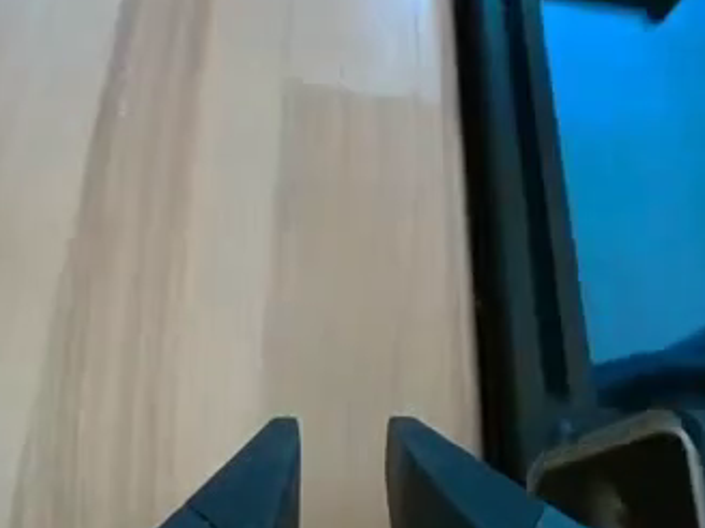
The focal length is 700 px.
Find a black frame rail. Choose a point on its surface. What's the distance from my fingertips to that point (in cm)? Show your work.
Where the fingertips would meet: pixel (339, 443), depth: about 11.0 cm
Black frame rail: pixel (506, 252), depth: about 18.1 cm
Forward = object depth - fingertip depth = 18.1 - 11.0 = 7.1 cm
Right of the fingertips: about 5.0 cm
Down from the fingertips: about -3.7 cm
Total distance = sqrt(forward^2 + right^2 + down^2) = sqrt(7.1^2 + 5.0^2 + (-3.7)^2) = 9.4 cm
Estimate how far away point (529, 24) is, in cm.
21.4
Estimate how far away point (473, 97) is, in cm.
20.5
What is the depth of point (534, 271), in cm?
18.0
